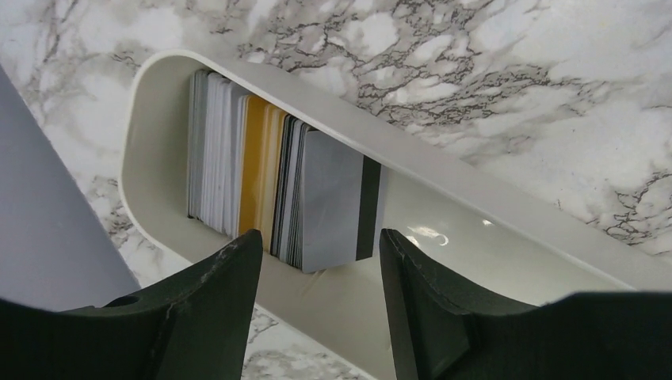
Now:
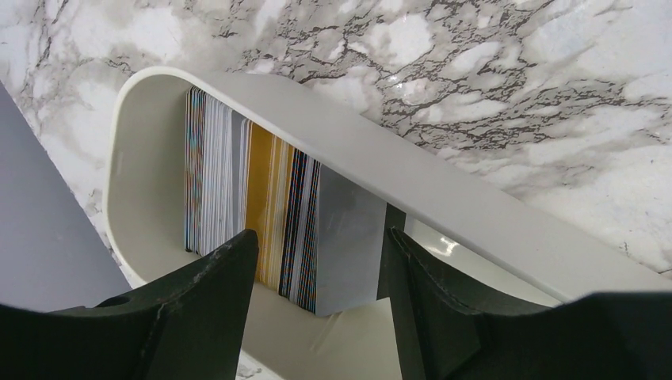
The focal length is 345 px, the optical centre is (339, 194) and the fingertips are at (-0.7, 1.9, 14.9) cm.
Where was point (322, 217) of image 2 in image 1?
[307, 181]
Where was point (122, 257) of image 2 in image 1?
[137, 224]
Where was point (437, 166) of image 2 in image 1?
[407, 140]
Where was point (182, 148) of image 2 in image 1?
[187, 123]
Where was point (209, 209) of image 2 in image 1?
[209, 177]
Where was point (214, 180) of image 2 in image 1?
[214, 150]
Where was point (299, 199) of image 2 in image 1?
[288, 165]
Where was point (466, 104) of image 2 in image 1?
[427, 87]
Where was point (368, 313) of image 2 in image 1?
[349, 273]
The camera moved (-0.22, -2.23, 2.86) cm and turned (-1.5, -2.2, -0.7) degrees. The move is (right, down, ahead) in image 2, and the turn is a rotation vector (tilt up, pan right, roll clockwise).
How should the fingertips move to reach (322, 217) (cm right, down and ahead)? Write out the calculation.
Same point in image 1: (307, 181)
Lens distortion: small
With the camera's turn undone = (307, 181) rotated by (1.5, 2.2, 0.7) degrees = (321, 172)
Shift in y = 172 - 217 = -45 px
Pixels from centre = 172 - 194 = -22 px
Depth = (focal length * move down - pixels from centre * move ahead) / shift = (345 * (-2.23) - (-22) * 2.86) / (-45) = (-769.35 - (-62.92)) / (-45) = -706.43 / (-45) = 15.7 cm
Right of the camera = (x - centre x) * depth / focal length = (322 - 339) * 15.7 / 345 = -0.8 cm
Down from the camera = (y - centre y) * depth / focal length = (217 - 194) * 15.7 / 345 = 1.0 cm
Offset = (right, down, depth) - fingertips = (-0.8, 1.0, 15.7) - (-0.7, 1.9, 14.9) = (-0.1, -0.9, 0.8) cm
Between the fingers? maybe
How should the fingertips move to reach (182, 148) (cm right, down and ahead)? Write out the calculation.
Same point in image 1: (187, 123)
Lens distortion: small
With the camera's turn undone = (187, 123) rotated by (1.5, 2.2, 0.7) degrees = (203, 113)
Shift in y = 113 - 148 = -35 px
Pixels from centre = 113 - 194 = -81 px
Depth = (focal length * move down - pixels from centre * move ahead) / shift = (345 * (-2.23) - (-81) * 2.86) / (-35) = (-769.35 - (-231.66)) / (-35) = -537.69 / (-35) = 15.4 cm
Right of the camera = (x - centre x) * depth / focal length = (182 - 339) * 15.4 / 345 = -7.0 cm
Down from the camera = (y - centre y) * depth / focal length = (148 - 194) * 15.4 / 345 = -2.1 cm
Offset = (right, down, depth) - fingertips = (-7.0, -2.1, 15.4) - (-0.7, 1.9, 14.9) = (-6.3, -4.0, 0.5) cm
Between the fingers? no
